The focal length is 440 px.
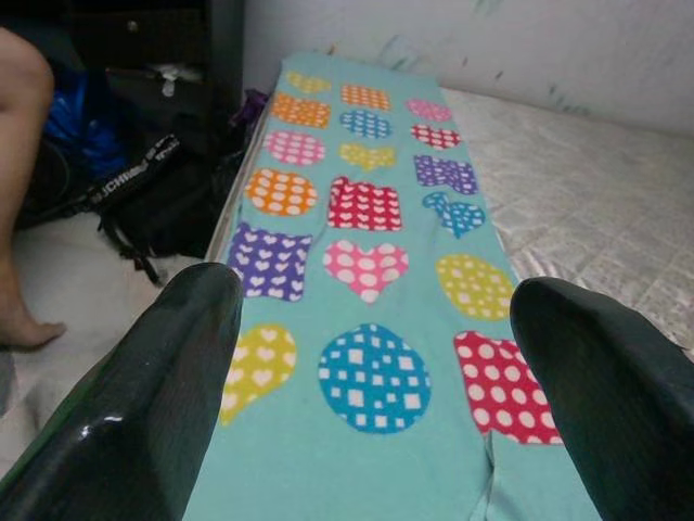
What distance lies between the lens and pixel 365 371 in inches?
19.52

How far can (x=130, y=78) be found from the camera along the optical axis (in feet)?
3.348

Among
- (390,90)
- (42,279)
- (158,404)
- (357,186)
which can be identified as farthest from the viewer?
(390,90)

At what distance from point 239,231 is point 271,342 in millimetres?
199

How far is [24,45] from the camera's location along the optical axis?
2.523 feet

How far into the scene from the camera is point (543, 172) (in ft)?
3.400

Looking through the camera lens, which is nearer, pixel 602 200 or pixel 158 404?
pixel 158 404

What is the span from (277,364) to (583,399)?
0.431 meters

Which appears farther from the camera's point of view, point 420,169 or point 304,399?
point 420,169

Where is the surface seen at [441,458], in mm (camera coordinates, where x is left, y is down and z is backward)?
(-90, 198, -436)

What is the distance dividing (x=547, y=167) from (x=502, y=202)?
0.271 m

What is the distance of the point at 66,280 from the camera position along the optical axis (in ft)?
3.272

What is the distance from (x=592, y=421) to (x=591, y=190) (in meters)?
1.082

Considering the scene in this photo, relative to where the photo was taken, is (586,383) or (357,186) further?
(357,186)

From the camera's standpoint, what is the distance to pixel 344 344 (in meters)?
0.519

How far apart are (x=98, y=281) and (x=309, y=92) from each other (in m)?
0.667

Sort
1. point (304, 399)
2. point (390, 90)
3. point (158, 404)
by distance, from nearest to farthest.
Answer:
point (158, 404), point (304, 399), point (390, 90)

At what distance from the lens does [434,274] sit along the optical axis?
2.135 ft

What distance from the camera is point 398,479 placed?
1.355 ft

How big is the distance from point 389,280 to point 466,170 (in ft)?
1.439

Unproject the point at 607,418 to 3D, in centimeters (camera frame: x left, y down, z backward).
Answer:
(-4.1, 2.5, -7.0)

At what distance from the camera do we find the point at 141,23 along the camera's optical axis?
3.072ft

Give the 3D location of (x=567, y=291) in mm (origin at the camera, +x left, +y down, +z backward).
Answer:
(-43, 6, -88)
